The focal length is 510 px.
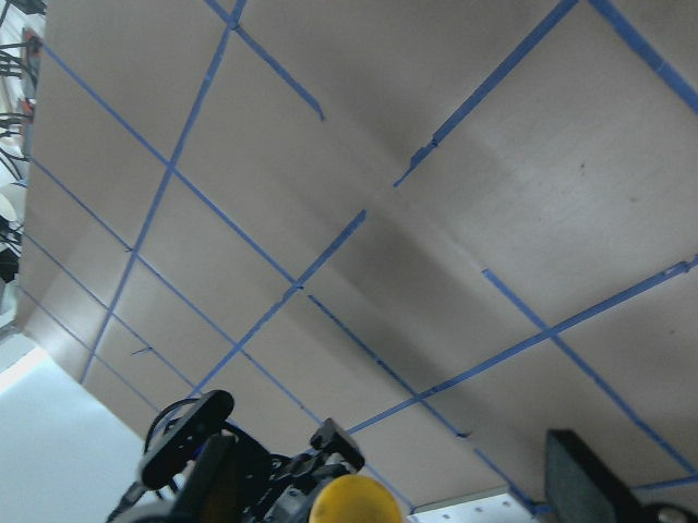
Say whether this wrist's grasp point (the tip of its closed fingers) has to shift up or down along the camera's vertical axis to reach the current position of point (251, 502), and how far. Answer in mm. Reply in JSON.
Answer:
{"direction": "down", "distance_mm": 109}

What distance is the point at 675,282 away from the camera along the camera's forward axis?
1.535 feet

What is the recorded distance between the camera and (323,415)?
0.885 m

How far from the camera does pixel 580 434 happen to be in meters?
0.629

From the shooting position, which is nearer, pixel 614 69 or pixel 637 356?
pixel 614 69

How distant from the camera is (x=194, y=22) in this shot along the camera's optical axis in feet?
1.823

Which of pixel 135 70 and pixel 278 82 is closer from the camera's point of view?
pixel 278 82

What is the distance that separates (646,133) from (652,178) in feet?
0.132

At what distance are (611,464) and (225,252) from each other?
59.3 cm

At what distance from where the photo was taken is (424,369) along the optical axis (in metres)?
0.696

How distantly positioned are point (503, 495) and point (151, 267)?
676 millimetres

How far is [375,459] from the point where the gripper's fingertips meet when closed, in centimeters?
77.7

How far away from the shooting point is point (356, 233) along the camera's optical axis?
616 millimetres

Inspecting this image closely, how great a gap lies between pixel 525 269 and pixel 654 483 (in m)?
0.333

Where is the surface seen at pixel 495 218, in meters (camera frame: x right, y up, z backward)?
(0.147, 0.044, -0.518)

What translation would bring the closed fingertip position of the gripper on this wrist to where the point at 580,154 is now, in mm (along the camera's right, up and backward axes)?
(189, 152, -284)

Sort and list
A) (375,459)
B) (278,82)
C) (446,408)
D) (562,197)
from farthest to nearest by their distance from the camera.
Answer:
(375,459) → (446,408) → (278,82) → (562,197)

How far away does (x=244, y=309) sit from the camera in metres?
0.816

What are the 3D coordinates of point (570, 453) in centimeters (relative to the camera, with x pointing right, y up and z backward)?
(5.6, -4.9, -12.9)

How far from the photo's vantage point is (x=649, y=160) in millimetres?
422

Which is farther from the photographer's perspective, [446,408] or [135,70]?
[446,408]

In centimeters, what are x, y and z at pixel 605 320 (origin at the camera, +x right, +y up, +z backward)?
(26.3, -6.1, -52.4)

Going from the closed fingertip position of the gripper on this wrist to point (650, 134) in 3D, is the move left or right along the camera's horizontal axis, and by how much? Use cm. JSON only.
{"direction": "right", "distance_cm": 23.1}

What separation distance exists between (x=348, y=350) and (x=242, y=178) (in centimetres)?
29.1

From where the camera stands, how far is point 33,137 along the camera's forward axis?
824 millimetres

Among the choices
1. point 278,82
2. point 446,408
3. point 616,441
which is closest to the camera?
point 278,82

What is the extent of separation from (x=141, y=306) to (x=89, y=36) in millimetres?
502
